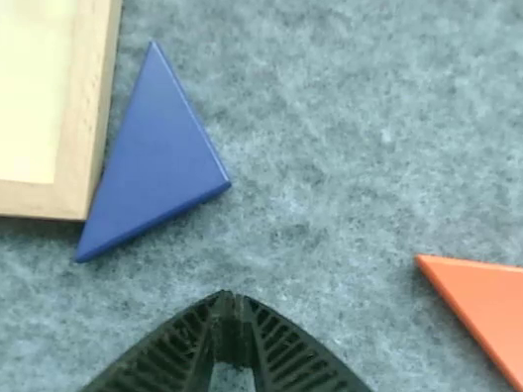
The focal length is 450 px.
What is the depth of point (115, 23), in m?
0.132
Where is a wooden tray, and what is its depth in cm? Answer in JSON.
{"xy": [26, 49], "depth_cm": 13.3}
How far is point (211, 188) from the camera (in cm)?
12.2
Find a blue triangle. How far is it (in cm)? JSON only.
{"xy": [164, 167], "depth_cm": 12.3}
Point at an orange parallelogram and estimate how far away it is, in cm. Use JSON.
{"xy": [512, 308], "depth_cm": 12.1}
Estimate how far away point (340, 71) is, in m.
0.136
